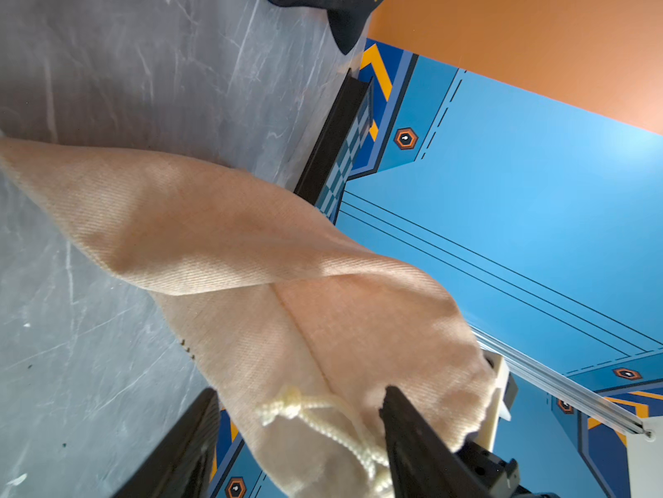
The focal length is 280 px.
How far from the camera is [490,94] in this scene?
461 millimetres

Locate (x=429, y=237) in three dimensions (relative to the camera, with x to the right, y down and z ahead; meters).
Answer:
(0.238, -0.028, 0.719)

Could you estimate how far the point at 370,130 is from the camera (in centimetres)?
58.9

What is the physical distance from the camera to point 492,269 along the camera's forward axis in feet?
2.311

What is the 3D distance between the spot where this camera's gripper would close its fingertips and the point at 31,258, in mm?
148

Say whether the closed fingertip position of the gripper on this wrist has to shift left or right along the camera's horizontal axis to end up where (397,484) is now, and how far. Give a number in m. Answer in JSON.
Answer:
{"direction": "right", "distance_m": 0.029}

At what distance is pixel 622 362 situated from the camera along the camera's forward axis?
2.376ft

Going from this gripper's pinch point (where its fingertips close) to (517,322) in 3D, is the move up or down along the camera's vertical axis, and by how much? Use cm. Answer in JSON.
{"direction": "down", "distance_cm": 13.0}

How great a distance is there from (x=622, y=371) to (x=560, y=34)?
2.462ft

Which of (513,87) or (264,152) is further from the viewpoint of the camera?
(513,87)

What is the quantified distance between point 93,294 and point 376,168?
22.80 inches

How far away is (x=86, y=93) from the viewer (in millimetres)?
116

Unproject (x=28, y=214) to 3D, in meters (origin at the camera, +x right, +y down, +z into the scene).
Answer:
(-0.139, -0.015, 0.114)

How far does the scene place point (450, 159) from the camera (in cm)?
56.3

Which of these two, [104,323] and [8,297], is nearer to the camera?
[8,297]

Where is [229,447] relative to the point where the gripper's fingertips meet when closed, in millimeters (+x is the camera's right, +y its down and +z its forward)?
(-231, 387, 543)

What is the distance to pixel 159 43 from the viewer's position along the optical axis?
0.452 feet

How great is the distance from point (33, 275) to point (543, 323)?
3.055ft

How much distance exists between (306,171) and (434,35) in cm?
27.3

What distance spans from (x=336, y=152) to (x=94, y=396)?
14.91 inches

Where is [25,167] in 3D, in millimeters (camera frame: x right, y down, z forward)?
(-118, -29, 95)

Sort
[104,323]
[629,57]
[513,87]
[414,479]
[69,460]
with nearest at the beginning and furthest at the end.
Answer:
[414,479], [104,323], [69,460], [629,57], [513,87]

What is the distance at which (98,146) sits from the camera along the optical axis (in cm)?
13.0

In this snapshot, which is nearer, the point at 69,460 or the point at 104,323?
the point at 104,323

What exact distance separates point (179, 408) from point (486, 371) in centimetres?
41.0

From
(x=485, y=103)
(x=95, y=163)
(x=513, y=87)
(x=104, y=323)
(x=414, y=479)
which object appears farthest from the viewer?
(x=485, y=103)

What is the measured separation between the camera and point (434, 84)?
1.583 ft
